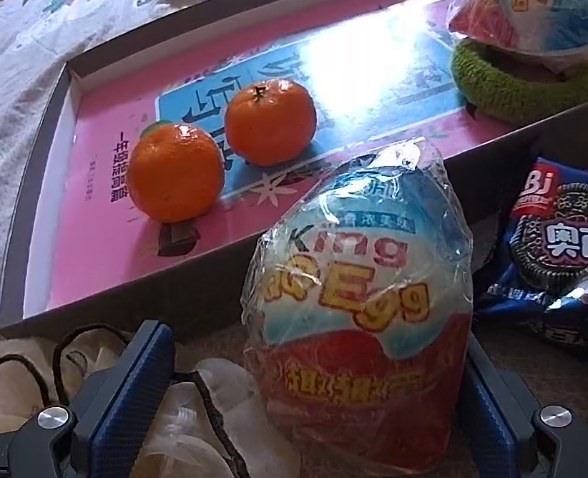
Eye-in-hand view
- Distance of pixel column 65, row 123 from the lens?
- Around 0.24 metres
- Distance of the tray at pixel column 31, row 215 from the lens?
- Around 0.18 metres
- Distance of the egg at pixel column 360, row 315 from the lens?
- Around 0.09 metres
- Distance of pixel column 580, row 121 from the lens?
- Around 0.13 metres
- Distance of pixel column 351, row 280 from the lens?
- Around 0.09 metres
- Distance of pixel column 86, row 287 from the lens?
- Around 0.17 metres
